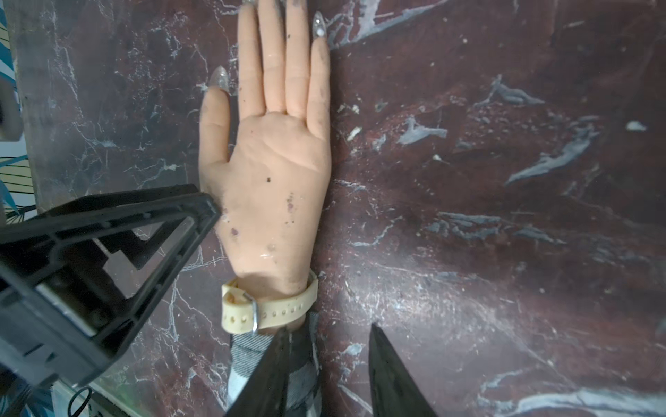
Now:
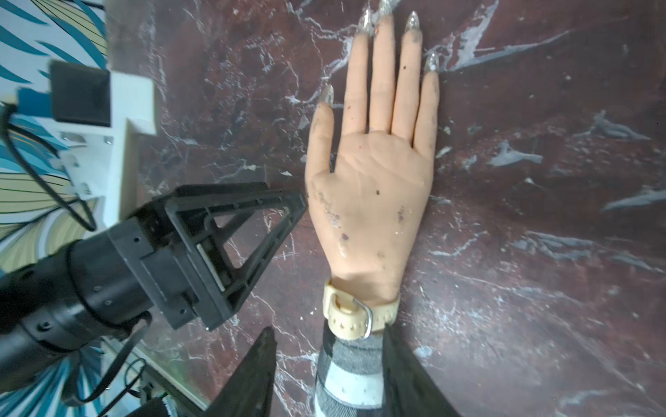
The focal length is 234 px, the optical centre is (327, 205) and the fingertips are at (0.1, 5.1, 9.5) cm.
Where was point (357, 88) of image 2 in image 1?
[248, 65]
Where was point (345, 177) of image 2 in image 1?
[236, 166]
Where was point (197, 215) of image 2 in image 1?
[37, 246]
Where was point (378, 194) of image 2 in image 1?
[269, 182]
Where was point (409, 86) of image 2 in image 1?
[295, 56]
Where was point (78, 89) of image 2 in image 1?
out of view
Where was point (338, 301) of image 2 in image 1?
[233, 299]
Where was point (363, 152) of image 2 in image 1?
[255, 136]
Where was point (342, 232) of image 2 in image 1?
[231, 227]
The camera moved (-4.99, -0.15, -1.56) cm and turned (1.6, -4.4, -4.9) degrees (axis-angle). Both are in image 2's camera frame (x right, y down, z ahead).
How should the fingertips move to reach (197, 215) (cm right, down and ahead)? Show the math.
In image 1: (37, 246)
Lens distortion: small
With the camera's turn undone = (37, 246) rotated by (-1.6, 4.4, 4.9) degrees = (75, 227)
Parallax in x = 75 - 197 = -122 px
Pixels from centre = 75 - 327 = -252 px
Depth = (focal length · move right - pixels from centre · move ahead) / parallax = (234 · (-4.99) - (-252) · (-1.56)) / (-122) = (-1167.66 - 393.12) / (-122) = -1560.78 / (-122) = 12.8 cm
Right of the camera = (x - centre x) · depth / focal length = (197 - 327) · 12.8 / 234 = -7.1 cm
Down from the camera = (y - centre y) · depth / focal length = (215 - 205) · 12.8 / 234 = 0.5 cm
From the fingertips = (right, down, depth) - fingertips = (-7.1, 0.5, 12.8) - (0.1, 5.1, 9.5) = (-7.2, -4.6, 3.3) cm
Between the fingers? no
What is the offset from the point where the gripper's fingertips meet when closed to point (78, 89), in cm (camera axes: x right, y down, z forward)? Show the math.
In image 1: out of view, so can't triangulate
Depth by eye ≈ 12.7 cm
Right of the camera ≈ -13.6 cm
Down from the camera ≈ -5.8 cm
From the fingertips = (right, down, depth) - fingertips = (-13.6, -5.8, 12.7) - (0.1, 5.1, 9.5) = (-13.7, -10.9, 3.2) cm
Between the fingers? no
